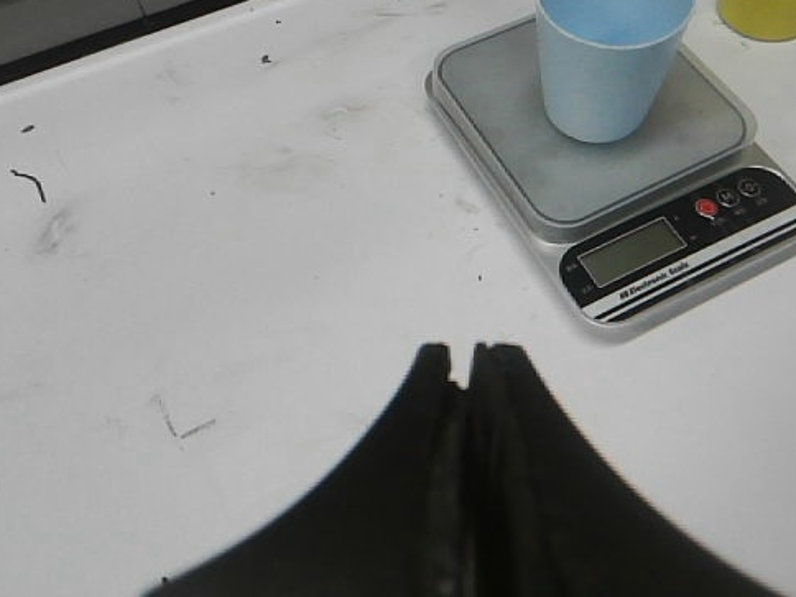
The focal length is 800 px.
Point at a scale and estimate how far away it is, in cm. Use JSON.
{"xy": [645, 222], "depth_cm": 42.5}
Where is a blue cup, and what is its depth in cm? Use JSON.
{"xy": [615, 0], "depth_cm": 42.2}
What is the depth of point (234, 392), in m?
0.396
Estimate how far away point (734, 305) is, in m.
0.422
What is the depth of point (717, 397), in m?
0.393
